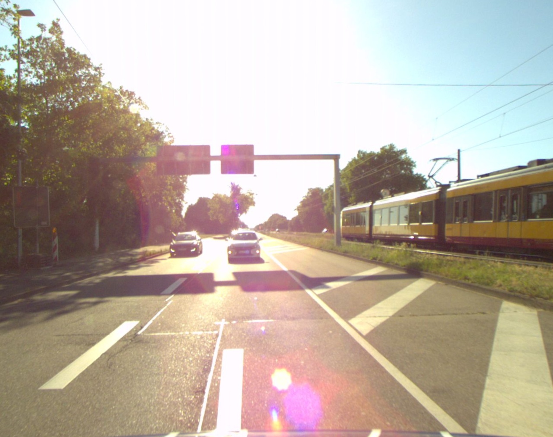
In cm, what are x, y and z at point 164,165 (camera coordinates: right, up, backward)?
(-763, 353, -2591)

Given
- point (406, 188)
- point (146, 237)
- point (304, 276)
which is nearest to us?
point (304, 276)

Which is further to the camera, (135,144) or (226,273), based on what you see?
(135,144)

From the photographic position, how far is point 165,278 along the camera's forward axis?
13395 mm

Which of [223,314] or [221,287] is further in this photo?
[221,287]

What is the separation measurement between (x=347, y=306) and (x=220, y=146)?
19.6 m

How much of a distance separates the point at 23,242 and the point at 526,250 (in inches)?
810

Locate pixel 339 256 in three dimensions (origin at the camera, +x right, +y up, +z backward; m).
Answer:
(3.27, -2.06, -21.49)

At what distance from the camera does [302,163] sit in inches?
1013

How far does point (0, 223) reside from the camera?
1592 cm

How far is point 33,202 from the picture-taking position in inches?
578

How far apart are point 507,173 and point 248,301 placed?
47.3 feet

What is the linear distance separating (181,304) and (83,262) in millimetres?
12595

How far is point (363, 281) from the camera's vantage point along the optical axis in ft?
41.4

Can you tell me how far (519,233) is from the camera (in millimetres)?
16329

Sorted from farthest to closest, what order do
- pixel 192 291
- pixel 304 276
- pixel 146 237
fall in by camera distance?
pixel 146 237 → pixel 304 276 → pixel 192 291

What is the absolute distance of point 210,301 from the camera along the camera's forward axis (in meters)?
8.95

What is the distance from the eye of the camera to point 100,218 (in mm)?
30472

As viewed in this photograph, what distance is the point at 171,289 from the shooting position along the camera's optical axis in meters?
10.9

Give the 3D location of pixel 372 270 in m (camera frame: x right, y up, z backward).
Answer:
(3.58, -2.03, -15.42)

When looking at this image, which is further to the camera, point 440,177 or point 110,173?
point 110,173

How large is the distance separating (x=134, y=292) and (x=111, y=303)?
1.51 metres

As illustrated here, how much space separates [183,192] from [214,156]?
41.5 meters
